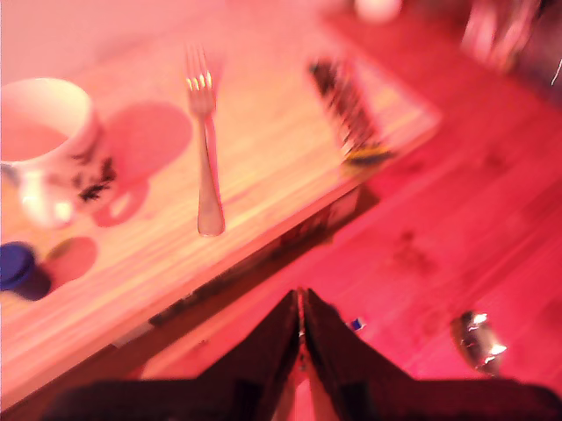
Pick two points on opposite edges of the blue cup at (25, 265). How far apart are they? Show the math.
Actual span ≈ 3.8 cm
Endpoints: (25, 245), (25, 297)
Span in pixels = 297 − 245 = 52 px
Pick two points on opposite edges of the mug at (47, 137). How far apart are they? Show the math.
Actual span ≈ 10.6 cm
Endpoints: (26, 80), (76, 214)
Span in pixels = √((76 − 26)² + (214 − 80)²) = 143 px
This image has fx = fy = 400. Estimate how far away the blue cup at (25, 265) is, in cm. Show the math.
Distance = focal length × actual span / span in pixels = 400 × 3.8 / 52 = 29.2 cm
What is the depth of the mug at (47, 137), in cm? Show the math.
Distance = focal length × actual span / span in pixels = 400 × 10.6 / 143 = 29.7 cm
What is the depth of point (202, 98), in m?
0.40
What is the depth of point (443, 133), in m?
0.57
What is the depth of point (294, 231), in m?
0.44
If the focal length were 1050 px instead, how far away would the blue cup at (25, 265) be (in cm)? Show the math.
Distance = focal length × actual span / span in pixels = 1050 × 3.8 / 52 = 76.7 cm
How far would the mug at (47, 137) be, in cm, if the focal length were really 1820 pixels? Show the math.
Distance = focal length × actual span / span in pixels = 1820 × 10.6 / 143 = 134.9 cm
